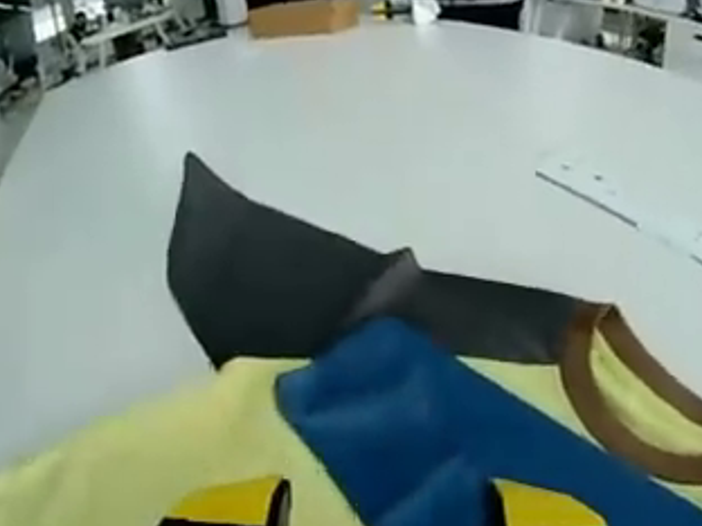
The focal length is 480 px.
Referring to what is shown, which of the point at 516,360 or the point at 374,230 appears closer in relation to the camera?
the point at 516,360

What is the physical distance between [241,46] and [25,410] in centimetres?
122.2

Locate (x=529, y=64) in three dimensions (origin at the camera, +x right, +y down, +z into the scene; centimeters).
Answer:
(32.3, -36.3, 77.1)

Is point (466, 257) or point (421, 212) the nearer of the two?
point (466, 257)

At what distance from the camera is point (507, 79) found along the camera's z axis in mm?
685

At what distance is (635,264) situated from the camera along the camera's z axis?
11.78 inches

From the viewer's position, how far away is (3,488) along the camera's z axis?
196 mm

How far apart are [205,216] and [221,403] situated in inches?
8.07

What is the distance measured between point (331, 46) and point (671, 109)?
0.762m

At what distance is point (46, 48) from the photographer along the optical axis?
4540 mm

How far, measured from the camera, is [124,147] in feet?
2.050

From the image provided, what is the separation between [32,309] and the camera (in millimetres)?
332

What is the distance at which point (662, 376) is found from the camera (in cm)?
21.2

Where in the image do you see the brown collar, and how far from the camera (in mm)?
[660, 421], 192 mm

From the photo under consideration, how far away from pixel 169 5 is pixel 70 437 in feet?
19.134

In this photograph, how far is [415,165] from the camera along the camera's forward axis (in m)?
0.453

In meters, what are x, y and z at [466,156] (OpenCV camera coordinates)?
(0.116, -0.107, 0.460)

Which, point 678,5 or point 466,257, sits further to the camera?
point 678,5
